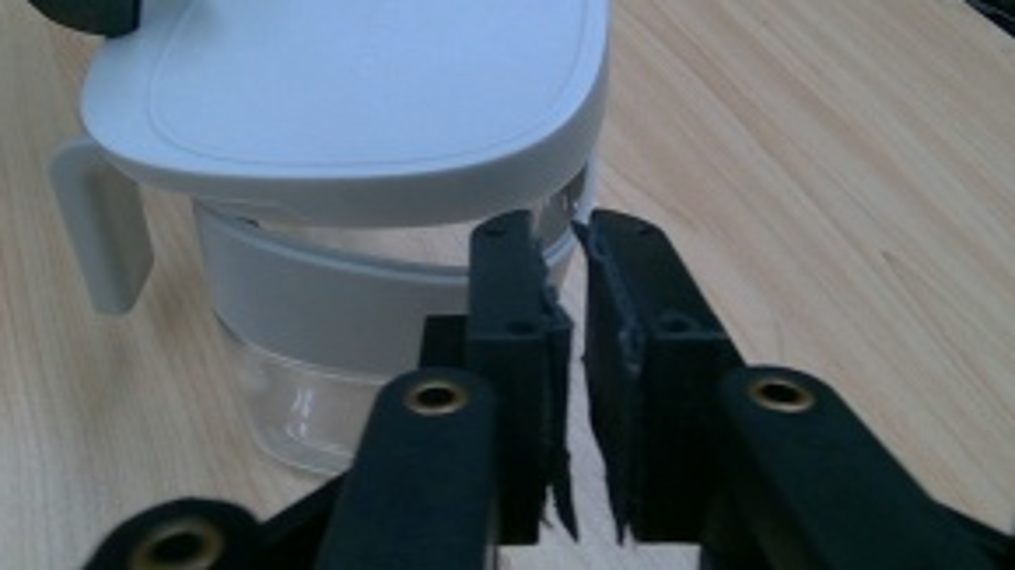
Q: which way does the lid located at (351, 82) need to move to get to the white handle located at (96, 194)? left or right?
A: Left
Q: Does the white handle located at (96, 194) need to move down or up in the image so that it reaches the lid located at (351, 82)?
A: Up
Q: Considering only width, is the white handle located at (96, 194) too wide to pass between fingers opened to 40 millimeters?
A: No
